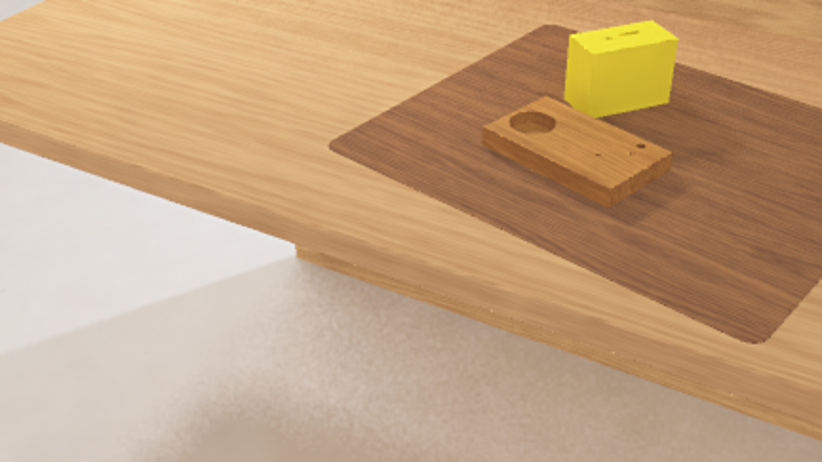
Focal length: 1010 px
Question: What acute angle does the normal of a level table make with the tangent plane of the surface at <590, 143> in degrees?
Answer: 90°

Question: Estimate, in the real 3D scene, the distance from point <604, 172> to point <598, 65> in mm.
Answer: 136 millimetres

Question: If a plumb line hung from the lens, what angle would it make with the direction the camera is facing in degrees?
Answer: 55°

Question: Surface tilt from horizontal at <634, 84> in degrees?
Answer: 90°

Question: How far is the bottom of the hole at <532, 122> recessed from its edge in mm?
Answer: 13 millimetres

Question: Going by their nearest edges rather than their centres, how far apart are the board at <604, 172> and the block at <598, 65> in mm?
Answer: 20 millimetres

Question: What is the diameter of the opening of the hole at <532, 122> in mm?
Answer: 44 millimetres

